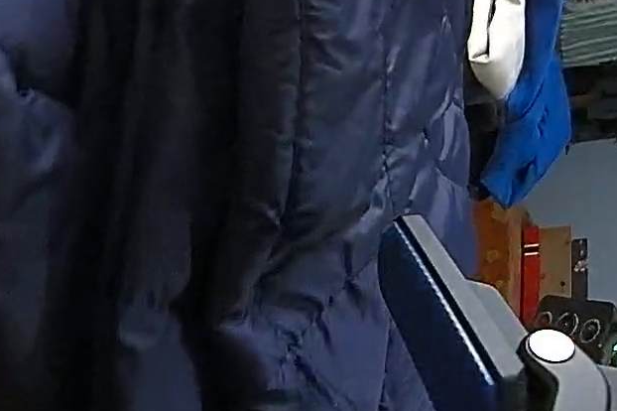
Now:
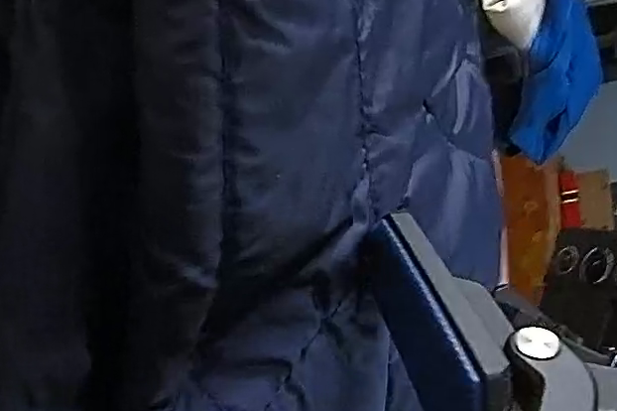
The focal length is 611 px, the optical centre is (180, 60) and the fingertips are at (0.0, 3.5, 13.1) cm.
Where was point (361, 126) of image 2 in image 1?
[382, 137]
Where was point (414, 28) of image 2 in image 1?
[423, 67]
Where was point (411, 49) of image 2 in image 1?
[419, 83]
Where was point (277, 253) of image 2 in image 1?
[319, 214]
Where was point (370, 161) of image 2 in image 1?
[387, 165]
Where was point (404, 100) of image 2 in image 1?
[412, 123]
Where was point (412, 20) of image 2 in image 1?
[422, 61]
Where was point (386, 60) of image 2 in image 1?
[403, 89]
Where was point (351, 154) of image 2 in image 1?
[374, 156]
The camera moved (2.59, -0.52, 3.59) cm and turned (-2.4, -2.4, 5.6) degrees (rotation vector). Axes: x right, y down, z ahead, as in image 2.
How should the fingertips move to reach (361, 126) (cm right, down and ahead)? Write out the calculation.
Match in image 1: (382, 137)
Lens distortion: too large to triangulate
Depth ≈ 11.7 cm
Right of the camera = (x - centre x) × depth / focal length = (361 - 180) × 11.7 / 611 = 3.5 cm
Down from the camera = (y - centre y) × depth / focal length = (126 - 60) × 11.7 / 611 = 1.3 cm
From the fingertips = (right, down, depth) - fingertips = (3.5, 1.3, 11.7) - (0.0, 3.5, 13.1) = (3.5, -2.2, -1.4) cm
If I closed now, would that point be between the fingertips? no
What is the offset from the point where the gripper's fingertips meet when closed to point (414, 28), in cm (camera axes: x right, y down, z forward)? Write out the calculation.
Match in image 1: (423, 67)
Lens distortion: too large to triangulate
Depth ≈ 14.4 cm
Right of the camera ≈ 5.8 cm
Down from the camera ≈ -0.8 cm
From the fingertips = (right, down, depth) - fingertips = (5.8, -0.8, 14.4) - (0.0, 3.5, 13.1) = (5.8, -4.3, 1.3) cm
If I closed now, would that point be between the fingertips? no
